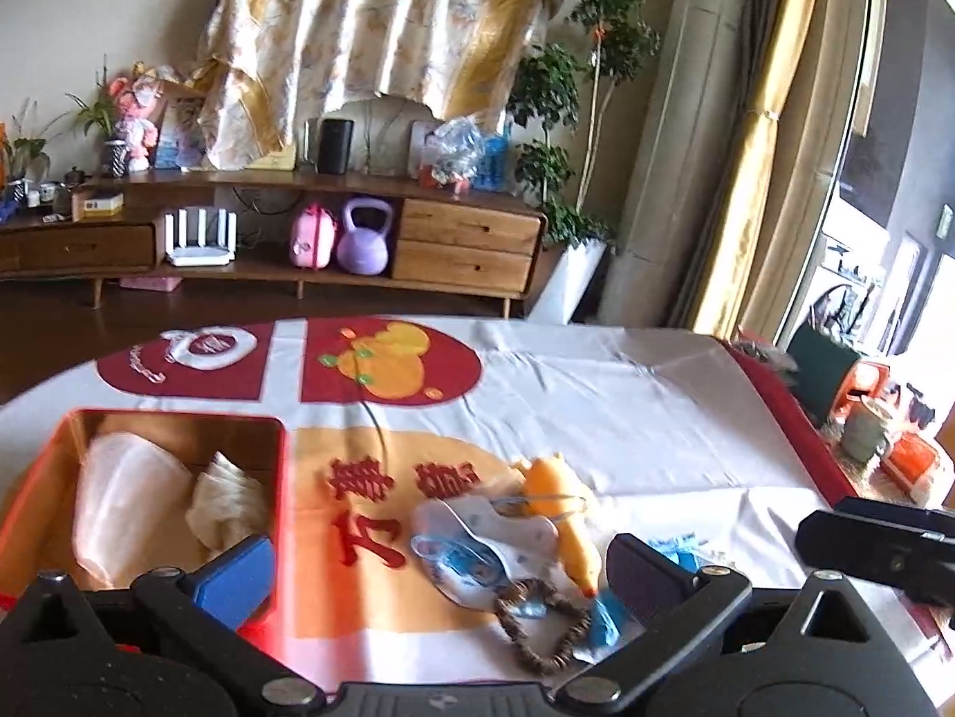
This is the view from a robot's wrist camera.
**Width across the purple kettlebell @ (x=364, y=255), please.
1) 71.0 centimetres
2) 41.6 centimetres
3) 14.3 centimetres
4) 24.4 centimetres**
3

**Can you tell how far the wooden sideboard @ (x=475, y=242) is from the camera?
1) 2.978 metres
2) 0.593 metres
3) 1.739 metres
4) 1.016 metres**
3

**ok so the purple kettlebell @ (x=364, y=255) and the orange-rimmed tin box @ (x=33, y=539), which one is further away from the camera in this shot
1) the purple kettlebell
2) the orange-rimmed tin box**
1

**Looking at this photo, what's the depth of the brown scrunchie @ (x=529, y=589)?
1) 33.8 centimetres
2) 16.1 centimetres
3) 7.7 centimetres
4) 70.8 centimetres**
1

